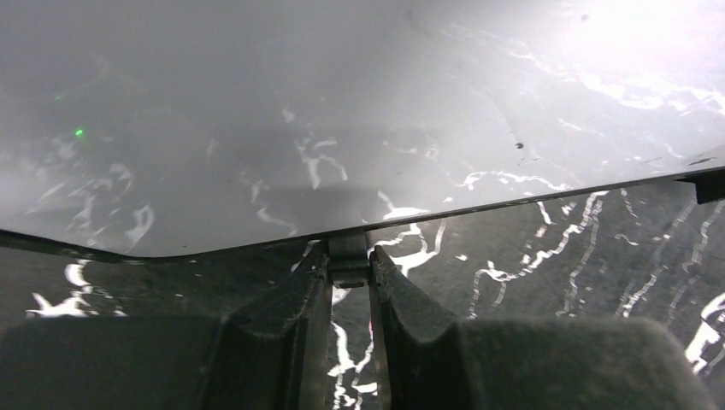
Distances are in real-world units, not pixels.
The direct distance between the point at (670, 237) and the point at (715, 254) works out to 33 millimetres.
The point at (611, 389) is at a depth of 29 millimetres.
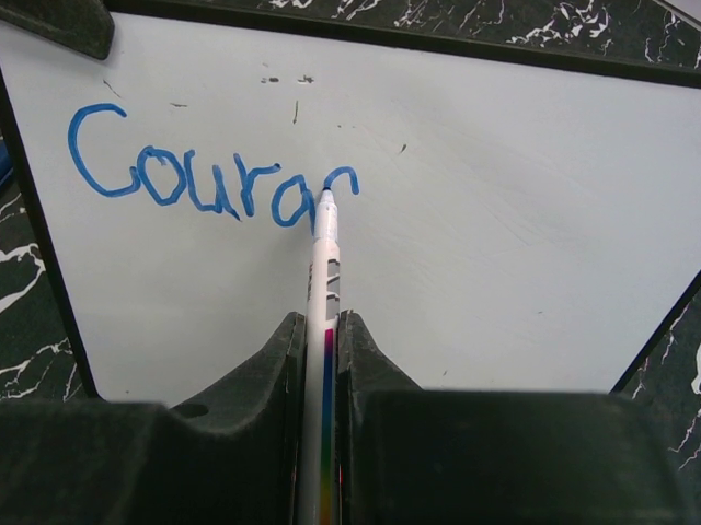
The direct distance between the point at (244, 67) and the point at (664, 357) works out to 363 millimetres.
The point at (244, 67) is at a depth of 156 millimetres.
